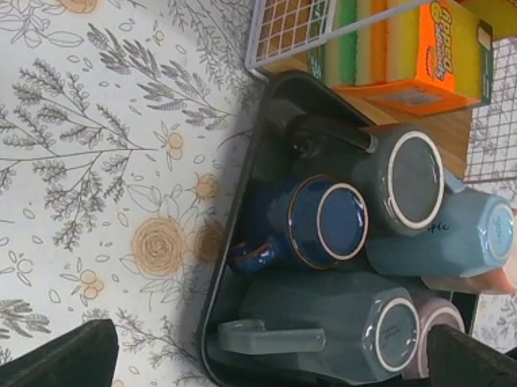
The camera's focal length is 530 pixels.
**Question:** Answer up or down. In the frame, which way is the dark blue mug seen at (302, 222) from the black tray seen at (268, 156)?
**Answer:** down

**Question:** Answer up or down. In the frame, which way is the black tray seen at (268, 156) from the light blue mug seen at (467, 242)?
**Answer:** up

**Question:** which way would the light blue mug seen at (467, 242) have to go, left or right, to be in the middle of the frame horizontally?
**Answer:** left

**Question:** Using the light blue mug seen at (467, 242) as the anchor, say whether the black tray seen at (268, 156) is right or left of it in the image.
**Answer:** left

**Question:** Does a 120 mm forward stroke of the gripper carry the fingertips past the black tray seen at (268, 156)? Write 1 for yes and 0 for no.
**Answer:** 0

